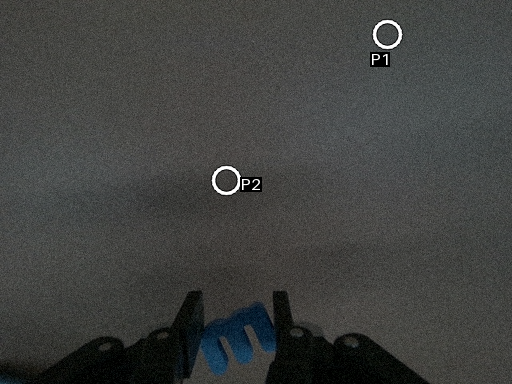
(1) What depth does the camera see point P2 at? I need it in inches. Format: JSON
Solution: {"result_in": 9.0}
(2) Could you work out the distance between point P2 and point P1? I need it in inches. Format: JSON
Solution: {"result_in": 5.9}
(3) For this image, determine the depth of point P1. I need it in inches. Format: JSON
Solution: {"result_in": 8.3}
